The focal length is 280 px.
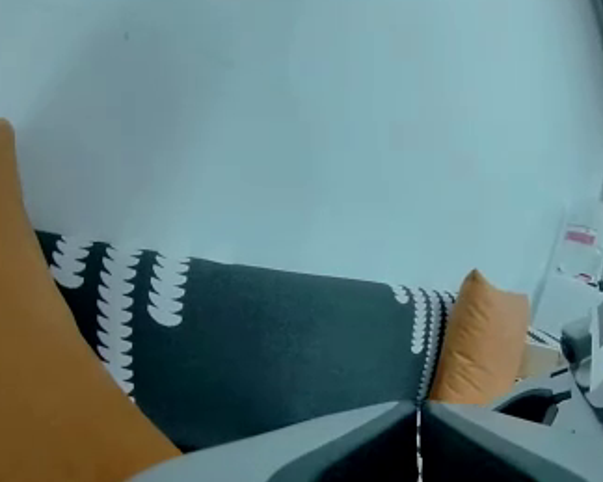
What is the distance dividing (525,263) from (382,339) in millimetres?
1237

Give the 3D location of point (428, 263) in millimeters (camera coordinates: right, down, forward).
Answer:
(398, 69, 834)

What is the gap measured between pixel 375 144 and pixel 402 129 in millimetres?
103

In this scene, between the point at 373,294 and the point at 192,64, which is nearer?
the point at 192,64

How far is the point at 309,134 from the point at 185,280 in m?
0.36

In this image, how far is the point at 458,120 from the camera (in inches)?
30.36

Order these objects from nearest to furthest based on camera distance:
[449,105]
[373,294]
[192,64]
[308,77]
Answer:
[192,64] < [308,77] < [373,294] < [449,105]

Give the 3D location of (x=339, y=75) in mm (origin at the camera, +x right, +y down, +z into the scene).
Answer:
(61, -364, 589)

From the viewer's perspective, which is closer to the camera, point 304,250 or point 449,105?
point 304,250

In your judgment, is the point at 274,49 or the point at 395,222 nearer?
the point at 274,49

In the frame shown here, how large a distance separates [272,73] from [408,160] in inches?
15.96

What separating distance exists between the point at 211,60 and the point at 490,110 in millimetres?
913

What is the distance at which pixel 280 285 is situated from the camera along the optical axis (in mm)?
525

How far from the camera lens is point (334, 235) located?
66.6 centimetres

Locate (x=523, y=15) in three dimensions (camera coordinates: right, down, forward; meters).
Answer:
(0.839, -1.051, 0.804)

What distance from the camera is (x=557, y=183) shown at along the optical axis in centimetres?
127.4

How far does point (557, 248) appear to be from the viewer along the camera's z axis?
142.3 centimetres

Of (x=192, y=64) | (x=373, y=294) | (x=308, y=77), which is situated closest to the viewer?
(x=192, y=64)

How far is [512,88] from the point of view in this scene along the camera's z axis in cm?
86.9

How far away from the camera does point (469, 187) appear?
860 mm

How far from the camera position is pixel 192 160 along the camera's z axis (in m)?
0.52

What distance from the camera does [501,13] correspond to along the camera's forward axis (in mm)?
749

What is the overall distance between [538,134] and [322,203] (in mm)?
1259
